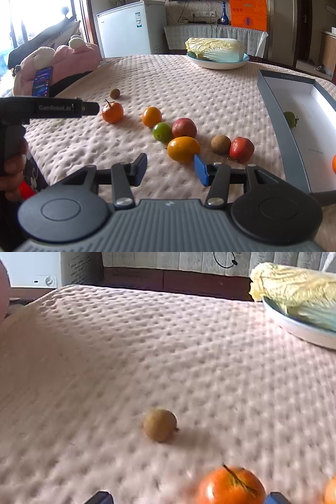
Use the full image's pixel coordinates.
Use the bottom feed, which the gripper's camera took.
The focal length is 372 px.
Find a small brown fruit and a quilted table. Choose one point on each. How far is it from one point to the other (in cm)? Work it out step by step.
Small brown fruit: at (160, 425), depth ~ 27.2 cm
Quilted table: at (91, 380), depth ~ 34.2 cm
Gap in the image plane ~ 8.2 cm
Depth gap = 34.2 - 27.2 = 7.0 cm
Total distance = sqrt(gap in the image plane**2 + depth gap**2) = sqrt(8.2**2 + 7.0**2) = 10.8 cm
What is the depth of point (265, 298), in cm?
49.2
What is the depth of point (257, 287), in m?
0.499
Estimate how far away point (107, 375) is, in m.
0.354
